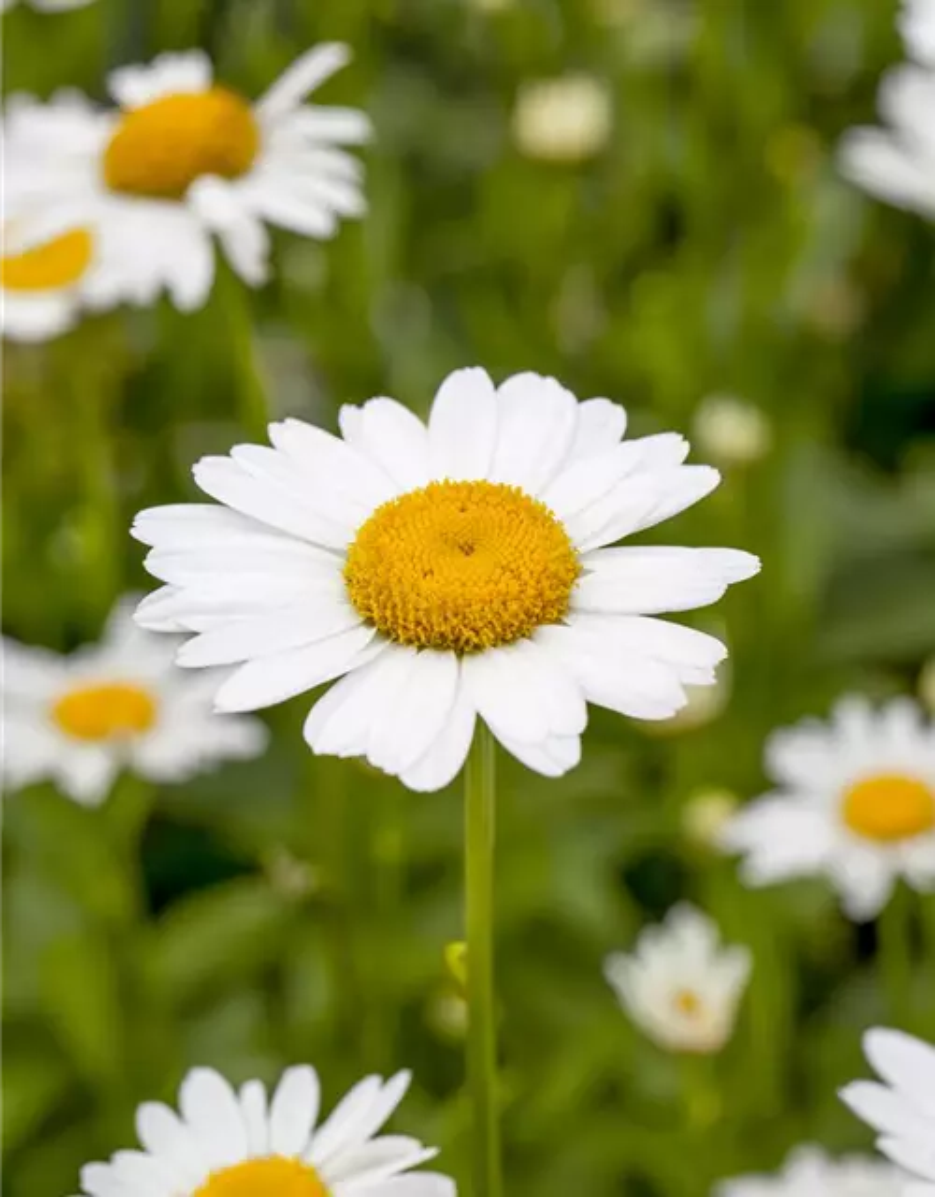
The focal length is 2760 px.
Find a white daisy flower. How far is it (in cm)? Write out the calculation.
Position in the image: (447, 576)
Edge pixels: (150, 571), (756, 571)
Apparent size = 756 − 150 = 606 px
Physical size ≈ 6.1 cm
Distance from the camera = focal length × physical size / apparent size = 2760 × 6.1 / 606 = 27.8 cm
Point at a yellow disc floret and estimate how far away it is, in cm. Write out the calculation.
Position in the image: (460, 567)
Edge pixels: (345, 573), (576, 562)
Apparent size = √((576 − 345)² + (573 − 562)²) = 231 px
Physical size ≈ 2.3 cm
Distance from the camera = focal length × physical size / apparent size = 2760 × 2.3 / 231 = 27.5 cm
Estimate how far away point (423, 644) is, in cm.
27.6
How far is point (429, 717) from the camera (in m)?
0.263
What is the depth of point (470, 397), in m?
0.303
